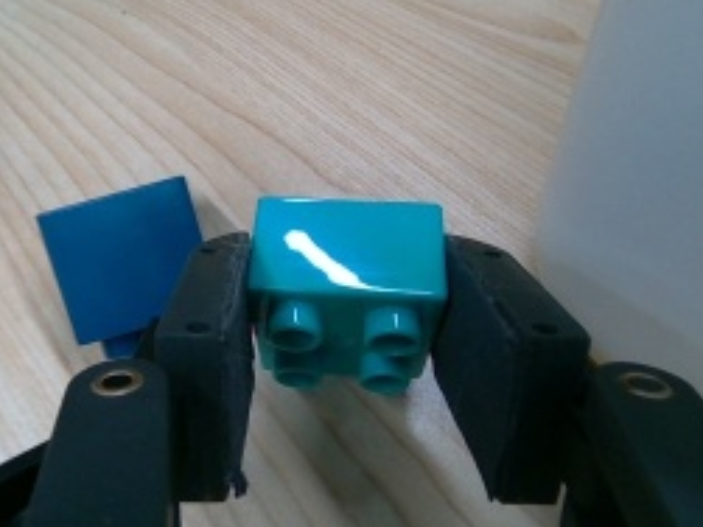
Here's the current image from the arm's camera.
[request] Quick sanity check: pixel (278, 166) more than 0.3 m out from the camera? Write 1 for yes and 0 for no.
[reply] 0
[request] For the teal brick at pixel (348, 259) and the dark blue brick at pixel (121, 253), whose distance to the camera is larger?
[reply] the dark blue brick
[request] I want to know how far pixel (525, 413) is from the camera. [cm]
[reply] 7.5 cm
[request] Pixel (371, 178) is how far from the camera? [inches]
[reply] 6.5 in
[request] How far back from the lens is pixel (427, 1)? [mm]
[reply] 212 mm
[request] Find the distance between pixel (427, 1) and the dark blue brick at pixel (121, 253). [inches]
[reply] 5.7 in
